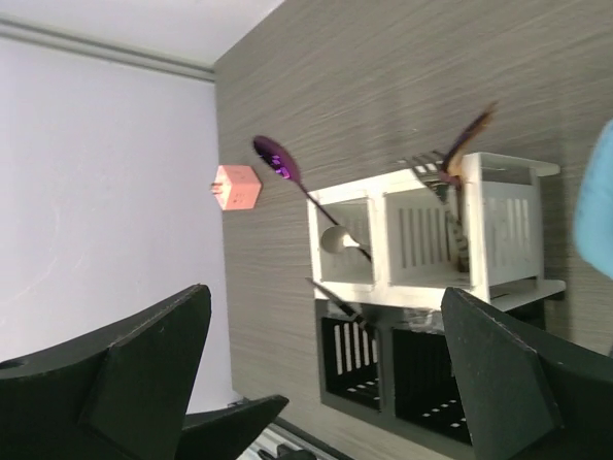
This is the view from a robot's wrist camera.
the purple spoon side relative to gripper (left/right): left
